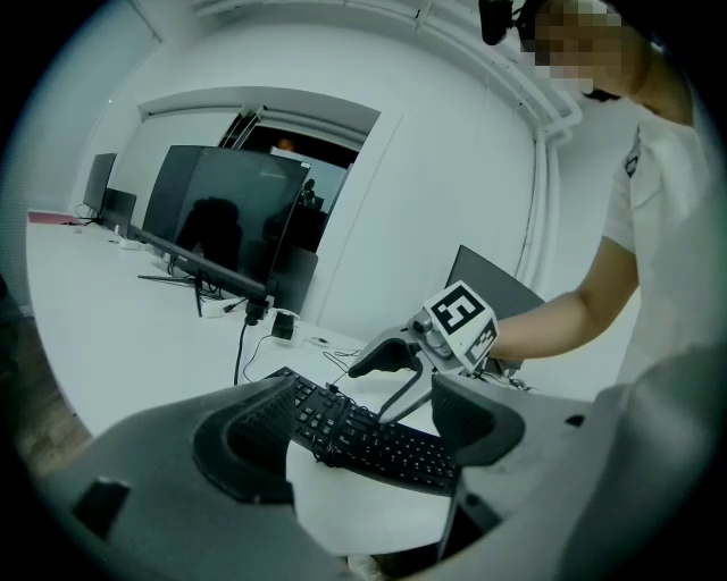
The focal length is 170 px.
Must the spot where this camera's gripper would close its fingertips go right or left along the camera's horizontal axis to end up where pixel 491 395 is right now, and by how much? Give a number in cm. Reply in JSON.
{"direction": "right", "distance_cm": 3.9}

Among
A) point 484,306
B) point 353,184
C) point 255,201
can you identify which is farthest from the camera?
point 353,184

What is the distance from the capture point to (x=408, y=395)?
0.181 m

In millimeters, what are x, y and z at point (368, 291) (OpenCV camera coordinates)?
(19, 5, 724)

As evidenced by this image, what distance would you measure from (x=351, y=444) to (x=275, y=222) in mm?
485

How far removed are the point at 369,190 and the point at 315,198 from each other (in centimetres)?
36.1

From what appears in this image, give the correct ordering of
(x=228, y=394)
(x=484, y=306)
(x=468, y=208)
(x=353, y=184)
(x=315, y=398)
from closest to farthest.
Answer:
(x=228, y=394) < (x=484, y=306) < (x=315, y=398) < (x=353, y=184) < (x=468, y=208)

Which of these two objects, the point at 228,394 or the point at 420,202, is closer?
the point at 228,394

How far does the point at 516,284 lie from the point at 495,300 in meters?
0.133

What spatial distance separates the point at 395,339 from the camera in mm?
242

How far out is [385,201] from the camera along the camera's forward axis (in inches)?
26.87

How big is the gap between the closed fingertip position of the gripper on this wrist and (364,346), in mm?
538

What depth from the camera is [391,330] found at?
0.849ft

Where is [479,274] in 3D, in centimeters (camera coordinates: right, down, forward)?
(41.8, -5.8, 54.8)

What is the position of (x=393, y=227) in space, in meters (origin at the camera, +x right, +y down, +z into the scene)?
(0.126, -0.269, 0.703)

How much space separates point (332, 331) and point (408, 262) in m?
0.436

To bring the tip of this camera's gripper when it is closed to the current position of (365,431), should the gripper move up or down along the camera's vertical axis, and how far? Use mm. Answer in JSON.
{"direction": "down", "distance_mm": 169}

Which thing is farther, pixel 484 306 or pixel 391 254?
pixel 391 254

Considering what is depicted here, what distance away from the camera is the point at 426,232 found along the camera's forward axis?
72.7cm

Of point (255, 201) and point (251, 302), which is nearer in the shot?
point (255, 201)

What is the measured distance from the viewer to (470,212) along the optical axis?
2.455ft

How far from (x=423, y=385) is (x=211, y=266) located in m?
0.574

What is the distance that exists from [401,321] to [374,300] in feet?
0.545

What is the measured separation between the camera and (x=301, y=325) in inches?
23.39

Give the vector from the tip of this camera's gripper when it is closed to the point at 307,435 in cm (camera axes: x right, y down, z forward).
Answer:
(-8.4, 14.1, 7.2)

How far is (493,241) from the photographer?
31.12 inches

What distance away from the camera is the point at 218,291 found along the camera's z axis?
53.6 cm
